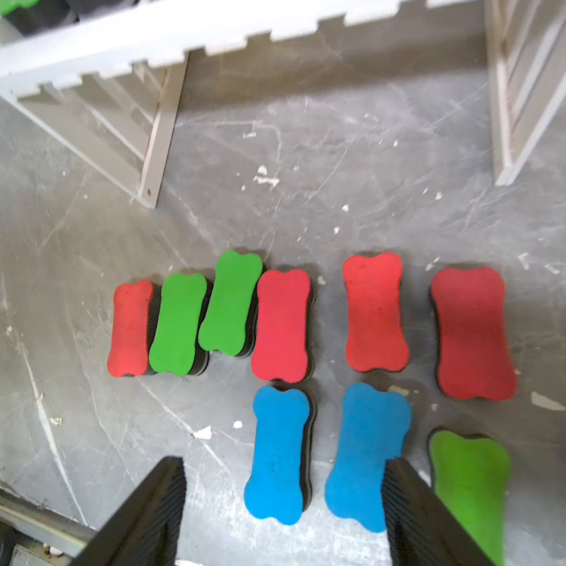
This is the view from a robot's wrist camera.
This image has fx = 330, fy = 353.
how far in front of the tool tip is the blue eraser at (377, 414), along the approach
Report lengths in inches.
3.2
The green eraser at (225, 335) — depth, in inches?
9.3
is the blue eraser at (377, 414) left of the jaws
Write 1 for yes and 0 for no.
0
Horizontal alignment with the green eraser at (225, 335) requires moving which way, left or right?
left
